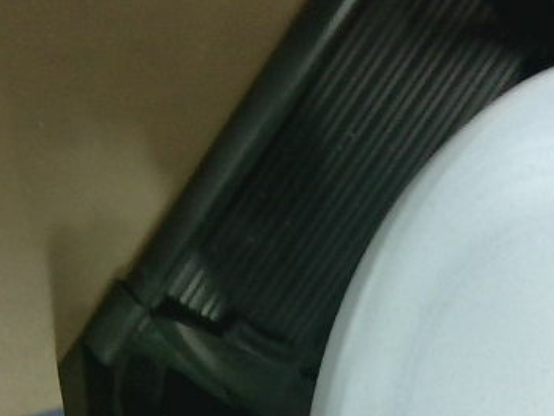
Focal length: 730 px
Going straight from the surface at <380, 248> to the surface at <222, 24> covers 125 millimetres.
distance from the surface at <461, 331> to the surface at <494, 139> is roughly 48 millimetres
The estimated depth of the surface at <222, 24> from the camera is 246 millimetres.
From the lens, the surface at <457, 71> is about 268 millimetres away.
